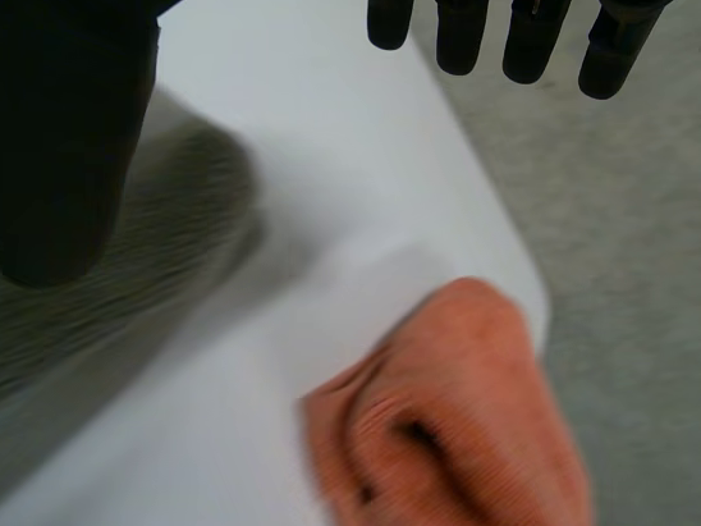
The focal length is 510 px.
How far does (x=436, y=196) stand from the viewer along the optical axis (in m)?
0.46

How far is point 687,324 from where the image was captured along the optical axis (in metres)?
0.58

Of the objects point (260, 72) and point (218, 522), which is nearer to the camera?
point (218, 522)

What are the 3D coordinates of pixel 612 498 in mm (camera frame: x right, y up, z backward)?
(378, -340, -719)

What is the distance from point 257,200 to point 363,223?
0.09m

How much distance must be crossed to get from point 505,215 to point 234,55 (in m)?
0.41

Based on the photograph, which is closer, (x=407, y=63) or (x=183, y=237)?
(x=183, y=237)

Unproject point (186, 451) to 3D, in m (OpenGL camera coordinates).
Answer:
(-0.060, -0.069, -0.187)

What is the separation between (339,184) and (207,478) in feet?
0.65

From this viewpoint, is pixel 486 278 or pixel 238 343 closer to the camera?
pixel 238 343

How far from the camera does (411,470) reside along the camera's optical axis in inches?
8.21

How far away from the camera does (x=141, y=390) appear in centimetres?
18.3

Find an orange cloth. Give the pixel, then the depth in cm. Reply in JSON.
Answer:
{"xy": [461, 434], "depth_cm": 20.2}

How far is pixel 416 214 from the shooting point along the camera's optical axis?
0.41 m

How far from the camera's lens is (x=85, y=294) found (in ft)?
0.59

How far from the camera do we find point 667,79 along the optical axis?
489 mm

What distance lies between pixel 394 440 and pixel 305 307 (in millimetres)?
85

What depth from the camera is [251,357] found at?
0.23 metres
